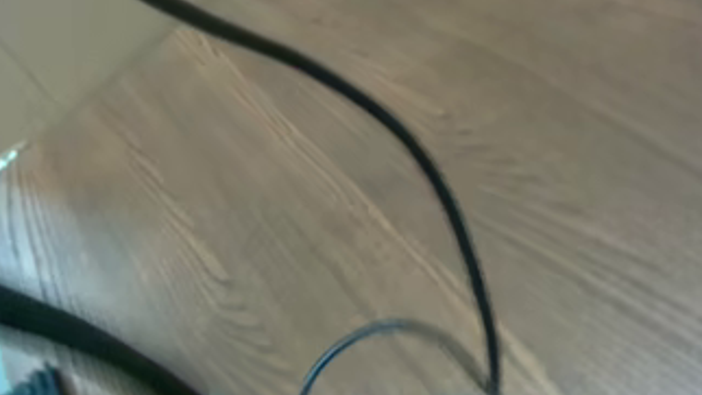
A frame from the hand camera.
<question>In terms of distance from the camera, by what margin does the spot at (182,142) exceed the spot at (282,341), in centimetres? Number only.</question>
<answer>21.9</answer>
<question>In terms of distance from the camera, by what margin does the spot at (151,147) exceed the spot at (537,151), in centimetres? Number only.</question>
<answer>21.5</answer>
<question>In terms of distance from the camera, by what margin does the spot at (247,66) exceed the spot at (585,380), in centimetres? Number only.</question>
<answer>37.4</answer>
<question>Could you work out the distance between the spot at (537,151) and the spot at (282,341), in centimetres? Number only.</question>
<answer>29.8</answer>
<question>50 cm — is the spot at (293,190) closer than that to the camera? Write 1 for yes and 0 for no.</question>
<answer>0</answer>
<question>I'd like to know the distance between the spot at (182,142) and the spot at (151,147). Give it in centimetres. Number only.</question>
<answer>4.9</answer>
